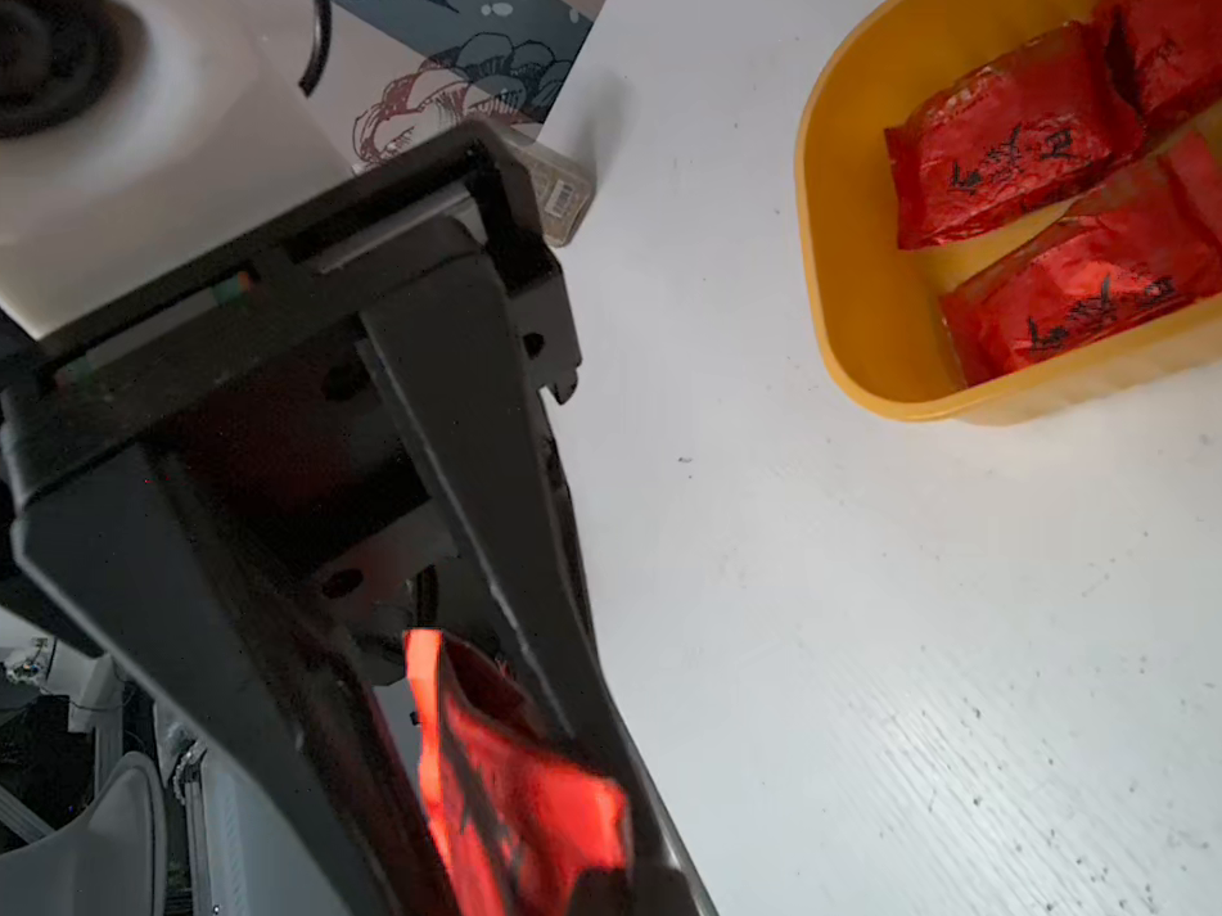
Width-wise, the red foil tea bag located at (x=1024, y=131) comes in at 57 millimeters.
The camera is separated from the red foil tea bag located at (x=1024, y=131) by 325 millimeters.
